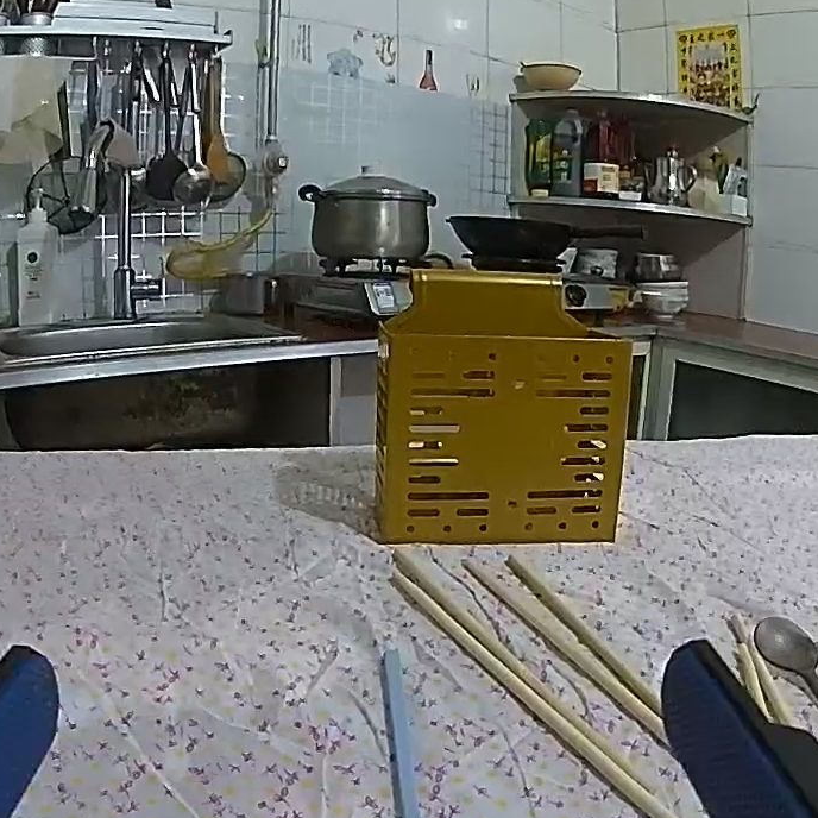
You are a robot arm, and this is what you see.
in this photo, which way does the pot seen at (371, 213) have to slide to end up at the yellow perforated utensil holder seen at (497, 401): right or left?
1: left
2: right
2
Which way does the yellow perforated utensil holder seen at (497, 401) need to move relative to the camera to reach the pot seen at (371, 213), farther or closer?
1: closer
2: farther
2
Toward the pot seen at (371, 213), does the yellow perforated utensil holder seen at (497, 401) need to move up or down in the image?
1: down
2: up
2
